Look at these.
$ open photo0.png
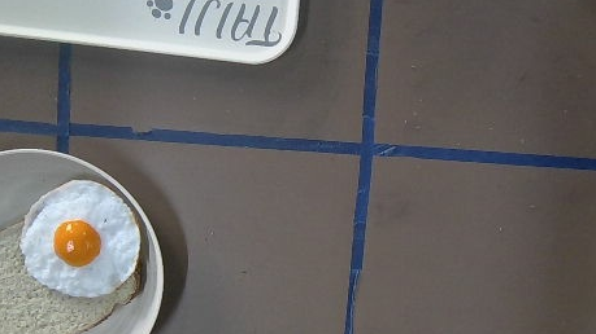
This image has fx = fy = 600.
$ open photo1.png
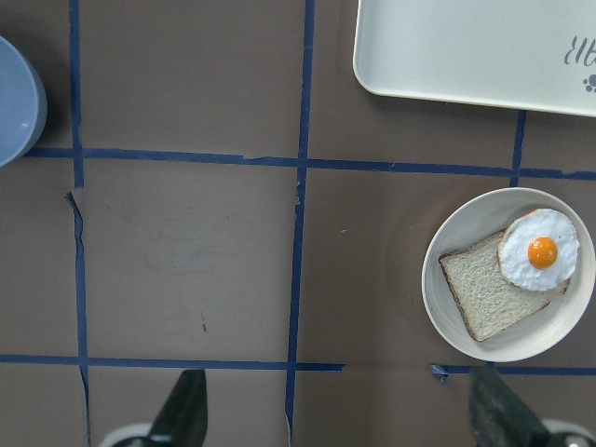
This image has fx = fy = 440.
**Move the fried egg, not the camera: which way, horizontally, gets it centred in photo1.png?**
left

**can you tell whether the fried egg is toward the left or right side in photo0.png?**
left

